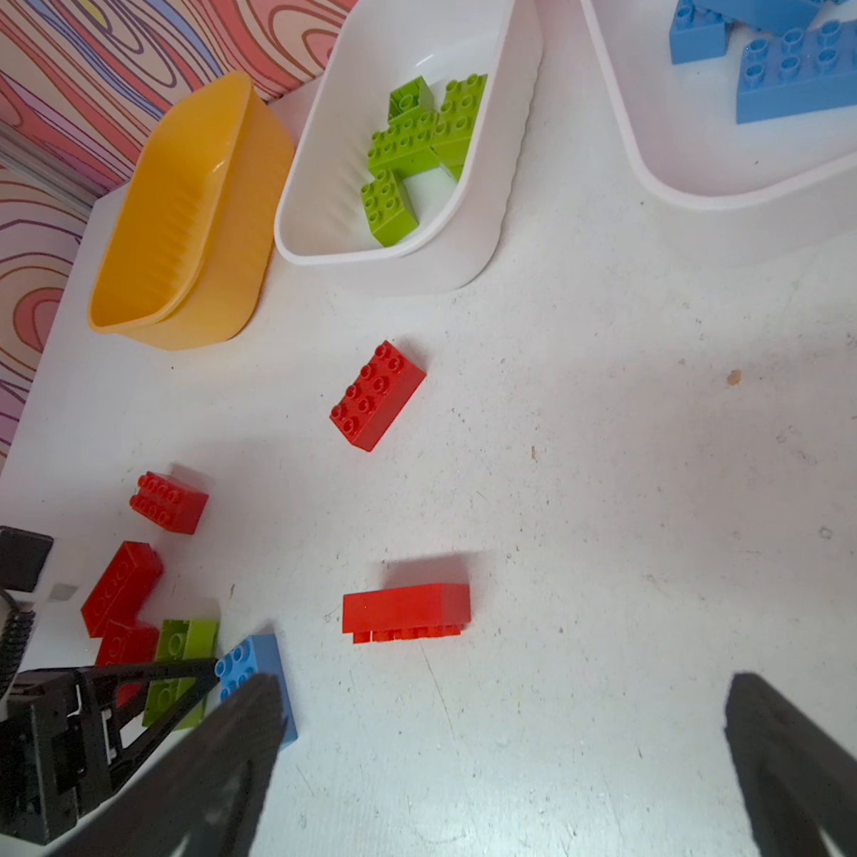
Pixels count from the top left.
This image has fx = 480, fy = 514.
Q: Making a two-panel strip of the lime green lego at <389, 212> and the blue lego at <698, 33> arranged as they are in the photo, which panel goes on the right, the lime green lego at <389, 212> or the blue lego at <698, 33>?
A: the blue lego
Q: Sweeping the lime green lego at <389, 212> farther from the blue lego at <698, 33>: fingers go on which side of the lime green lego at <389, 212>, left or right, in the camera view?
A: right
Q: Taking image rows numbered from the bottom, is the row of the lime green lego at <389, 212> minus the row of the red lego at <389, 379> negative or positive?
A: positive
Q: If the red lego at <389, 379> is tapped gently on its right side as the camera sees it, so it shifts a bit, are the blue brick at <818, 69> and the red lego at <389, 379> closer together or further apart afterwards?
A: further apart
